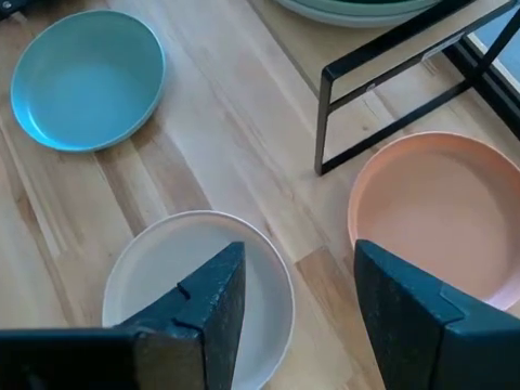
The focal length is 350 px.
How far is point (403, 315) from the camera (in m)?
0.075
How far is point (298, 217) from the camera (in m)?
0.371
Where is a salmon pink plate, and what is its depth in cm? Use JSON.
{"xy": [446, 207], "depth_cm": 36.2}
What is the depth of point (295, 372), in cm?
33.3
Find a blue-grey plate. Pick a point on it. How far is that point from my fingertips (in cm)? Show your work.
Where the fingertips would meet: pixel (302, 255), depth ≈ 10.9 cm
Blue-grey plate: pixel (90, 72), depth ≈ 43.3 cm
Ahead = object depth − fingertip depth = 43.3 − 10.9 = 32.4 cm
Right of the fingertips ≈ -23.2 cm
Down from the fingertips ≈ -17.2 cm
Distance = √(ahead² + right² + down²) = √(32.4² + (-23.2)² + (-17.2)²) = 43.4 cm
